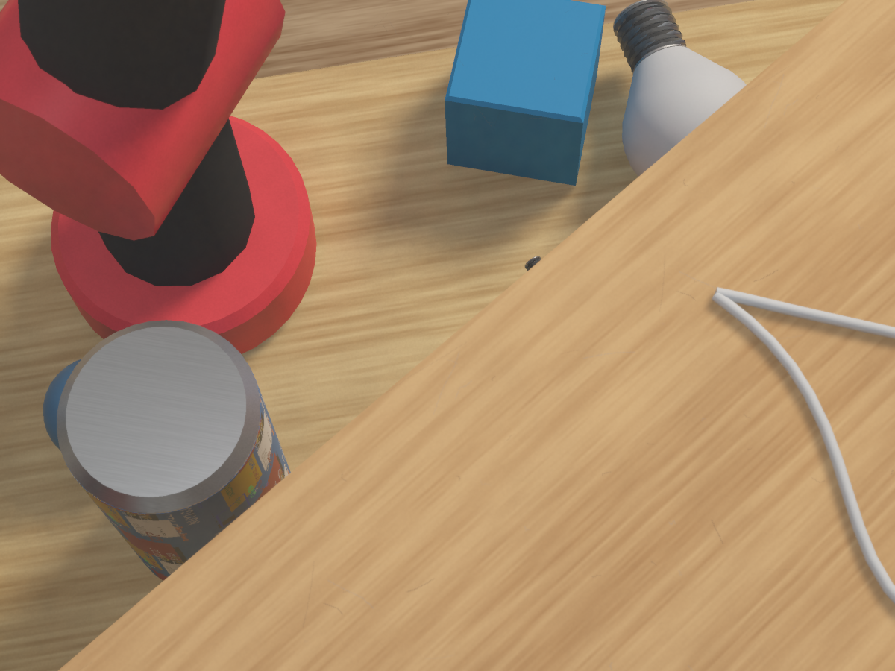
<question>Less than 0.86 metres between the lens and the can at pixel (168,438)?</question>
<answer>Yes</answer>
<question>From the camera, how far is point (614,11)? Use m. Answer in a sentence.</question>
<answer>I'd say 1.670 metres.</answer>
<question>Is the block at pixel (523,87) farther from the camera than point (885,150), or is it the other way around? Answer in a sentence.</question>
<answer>The block at pixel (523,87) is the more distant one.</answer>
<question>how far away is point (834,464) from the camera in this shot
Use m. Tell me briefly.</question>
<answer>Roughly 0.409 metres from the viewpoint.</answer>
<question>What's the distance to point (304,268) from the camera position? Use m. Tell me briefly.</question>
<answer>About 0.630 metres from the camera.</answer>
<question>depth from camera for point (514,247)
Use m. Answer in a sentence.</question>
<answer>The camera is 0.655 metres from point (514,247).</answer>
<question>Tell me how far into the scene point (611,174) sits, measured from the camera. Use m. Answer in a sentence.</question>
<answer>The camera is 0.667 metres from point (611,174).</answer>
